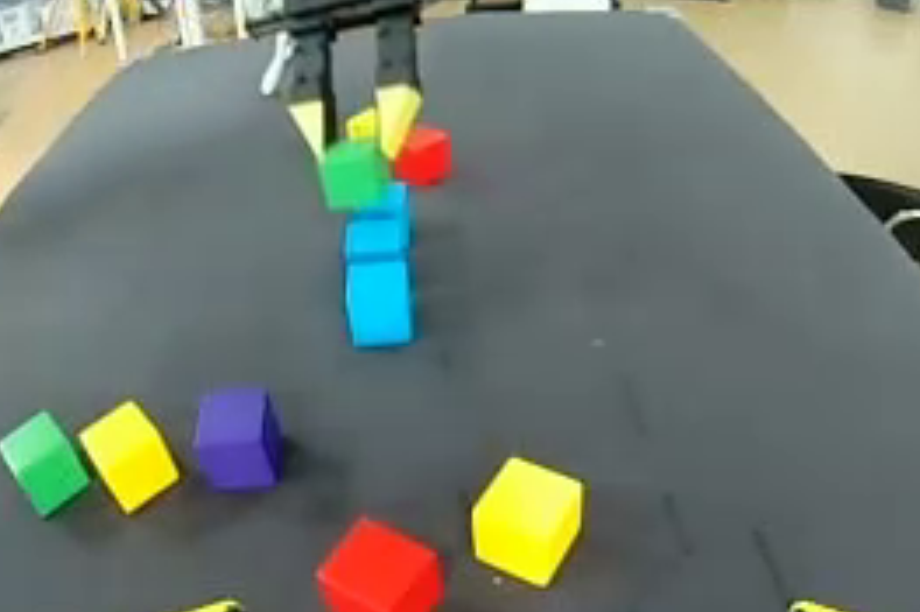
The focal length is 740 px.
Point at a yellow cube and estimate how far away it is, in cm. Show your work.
Position in the image: (533, 505)
Endpoints: (500, 571), (550, 470)
Span in the image = sqrt((550 - 500)**2 + (571 - 470)**2) = 113 px
Actual span ~ 4.2 cm
Distance from the camera = focal length * actual span / span in the image = 740 * 4.2 / 113 = 27.5 cm
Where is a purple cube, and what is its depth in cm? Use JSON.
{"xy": [236, 431], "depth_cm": 28.2}
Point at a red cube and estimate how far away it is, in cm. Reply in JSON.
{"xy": [386, 575], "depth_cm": 23.6}
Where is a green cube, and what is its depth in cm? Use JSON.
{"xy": [43, 459], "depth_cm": 26.7}
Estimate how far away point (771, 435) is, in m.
0.324
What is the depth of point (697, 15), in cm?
347.1
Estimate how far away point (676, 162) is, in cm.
52.2
